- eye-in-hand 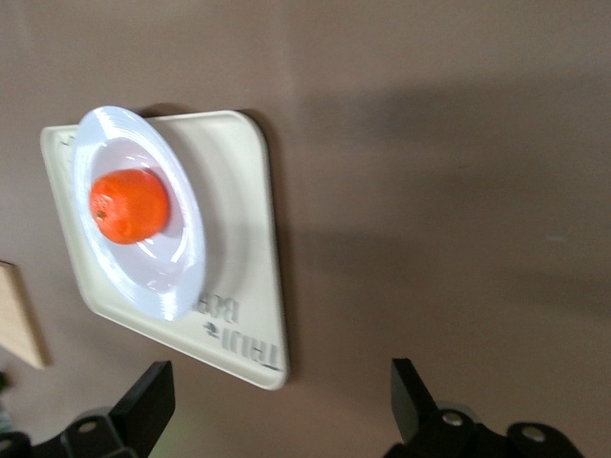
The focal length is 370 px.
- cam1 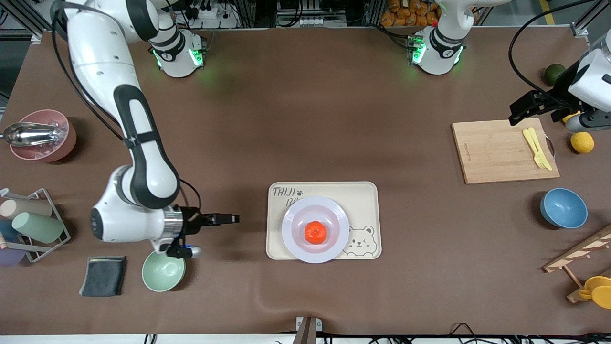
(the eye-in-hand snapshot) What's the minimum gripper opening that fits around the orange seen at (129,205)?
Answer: 7.3cm.
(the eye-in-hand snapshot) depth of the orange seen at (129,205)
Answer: 34.6cm.
